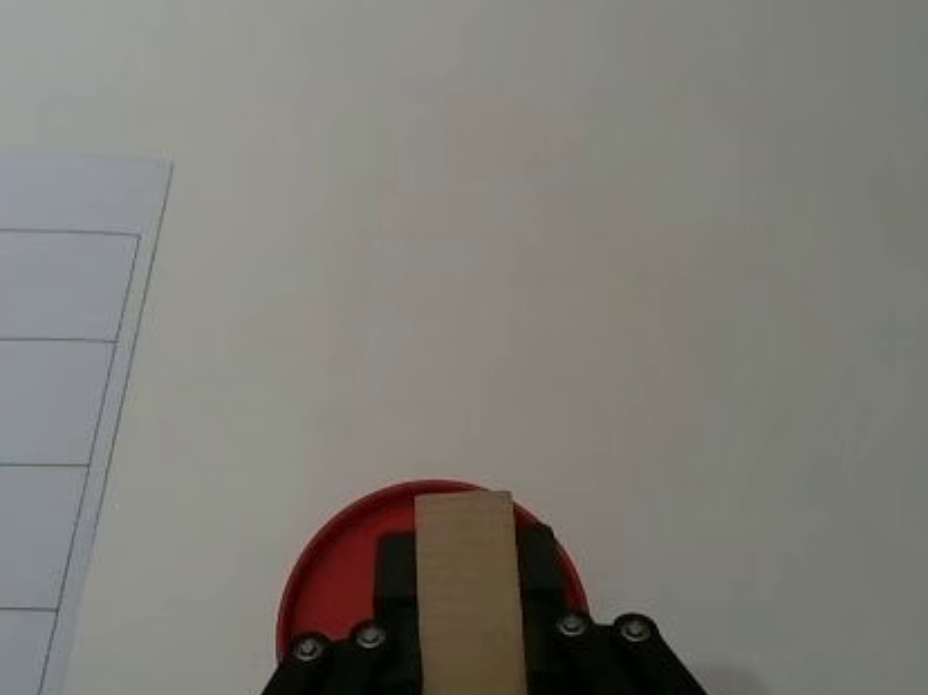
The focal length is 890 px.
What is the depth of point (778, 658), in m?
0.20
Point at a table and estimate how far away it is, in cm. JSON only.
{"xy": [736, 128], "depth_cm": 26.3}
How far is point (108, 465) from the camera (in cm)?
21.5
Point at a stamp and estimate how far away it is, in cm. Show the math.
Location: (467, 615)
Edge pixels: (417, 617), (520, 612)
Span in the image = sqrt((520 - 417)**2 + (617 - 612)**2) = 103 px
Physical span ~ 1.8 cm
Distance from the camera = focal length * physical span / span in the image = 890 * 1.8 / 103 = 15.6 cm
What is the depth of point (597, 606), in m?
0.20
